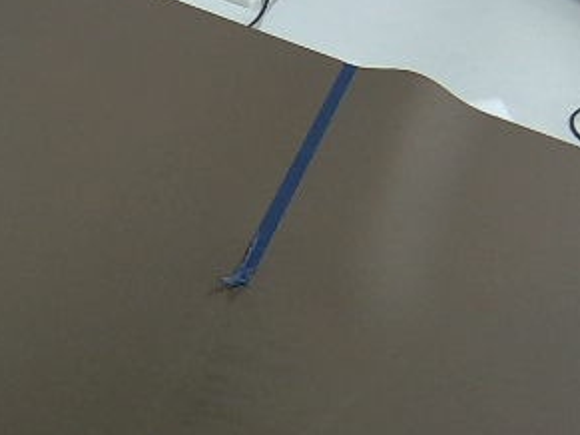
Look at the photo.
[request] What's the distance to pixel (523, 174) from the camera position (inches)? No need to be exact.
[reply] 25
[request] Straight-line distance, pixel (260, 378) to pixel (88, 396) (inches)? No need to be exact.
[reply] 4
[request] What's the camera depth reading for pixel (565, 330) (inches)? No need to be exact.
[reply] 22
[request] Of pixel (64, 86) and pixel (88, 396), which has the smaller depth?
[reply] pixel (88, 396)
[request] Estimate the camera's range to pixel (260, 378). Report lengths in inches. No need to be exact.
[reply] 19
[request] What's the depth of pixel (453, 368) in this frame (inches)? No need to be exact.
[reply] 20
